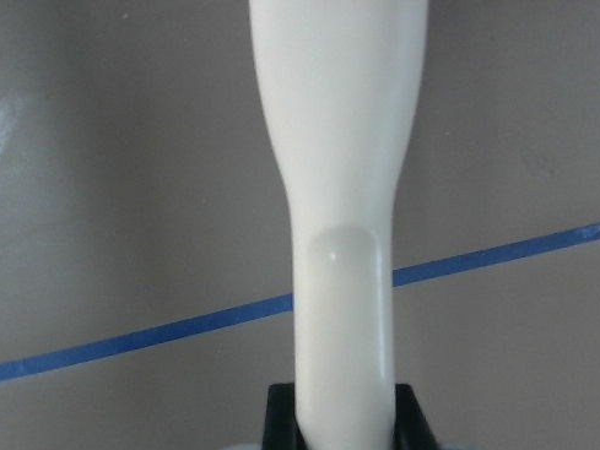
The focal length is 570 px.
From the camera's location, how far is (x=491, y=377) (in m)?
0.33

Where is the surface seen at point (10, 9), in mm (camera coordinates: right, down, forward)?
(-120, -90, 234)

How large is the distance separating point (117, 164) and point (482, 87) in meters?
0.18

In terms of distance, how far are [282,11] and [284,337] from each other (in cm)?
19.7

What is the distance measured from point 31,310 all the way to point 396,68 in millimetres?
221

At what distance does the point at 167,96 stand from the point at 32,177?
0.237ft

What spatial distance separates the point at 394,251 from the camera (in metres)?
0.29

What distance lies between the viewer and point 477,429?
1.127 ft

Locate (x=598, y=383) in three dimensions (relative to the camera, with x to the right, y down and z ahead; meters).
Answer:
(0.179, 0.095, 0.344)

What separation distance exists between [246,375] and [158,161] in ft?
0.41

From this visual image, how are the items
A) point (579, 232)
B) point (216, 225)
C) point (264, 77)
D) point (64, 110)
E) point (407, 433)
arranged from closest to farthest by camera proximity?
point (407, 433)
point (264, 77)
point (64, 110)
point (216, 225)
point (579, 232)

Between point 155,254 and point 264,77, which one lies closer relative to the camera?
point 264,77

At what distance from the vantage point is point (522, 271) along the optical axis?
1.017 feet

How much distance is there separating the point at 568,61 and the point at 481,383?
0.18m

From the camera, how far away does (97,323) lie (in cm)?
28.7

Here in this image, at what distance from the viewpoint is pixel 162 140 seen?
0.26m

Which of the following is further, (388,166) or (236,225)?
(236,225)

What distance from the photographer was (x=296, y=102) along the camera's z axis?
0.15 metres

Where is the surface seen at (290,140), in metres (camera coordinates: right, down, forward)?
(-0.003, -0.023, 0.151)

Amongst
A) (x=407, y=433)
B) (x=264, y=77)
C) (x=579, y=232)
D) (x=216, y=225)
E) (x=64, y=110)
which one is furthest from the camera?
(x=579, y=232)

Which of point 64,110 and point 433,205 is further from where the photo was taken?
point 433,205

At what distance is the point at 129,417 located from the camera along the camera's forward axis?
0.31m

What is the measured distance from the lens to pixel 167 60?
24.9cm
